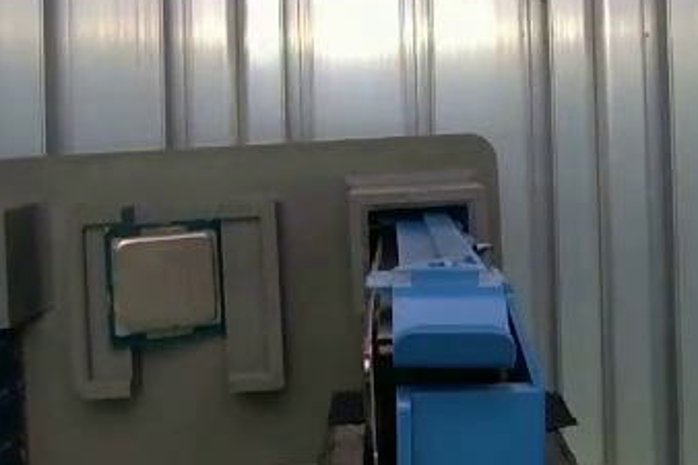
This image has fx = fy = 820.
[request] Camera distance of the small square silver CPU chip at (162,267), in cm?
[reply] approximately 25.3 centimeters
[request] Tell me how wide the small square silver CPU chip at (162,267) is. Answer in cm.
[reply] approximately 3.2 centimeters
